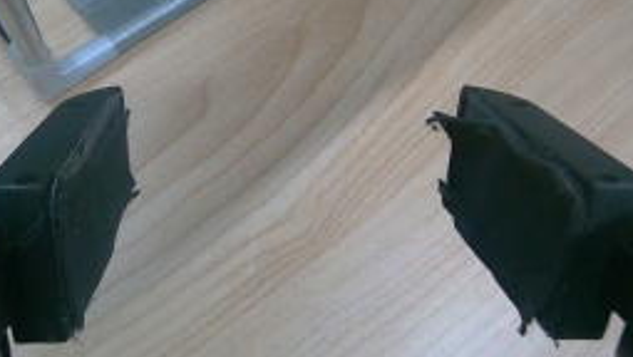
Operator: Between point (28, 266) and point (304, 167), which is nearer the lens?
Robot: Point (28, 266).
Operator: quick check: point (413, 335) or point (505, 221) closer to cam?
Robot: Point (505, 221).
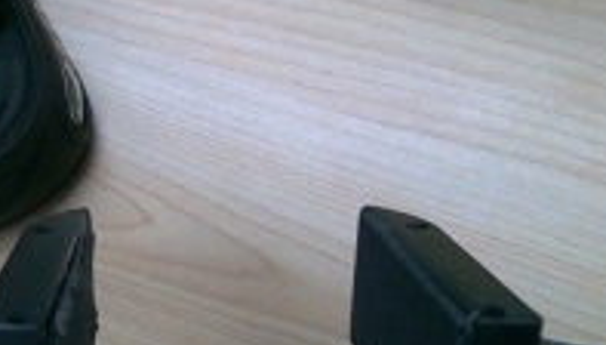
Operator: Between point (13, 140) and point (219, 87), which is nearer the lens?
Robot: Point (13, 140).
Operator: quick check: point (499, 321) or point (198, 321) closer to cam?
Robot: Point (499, 321).
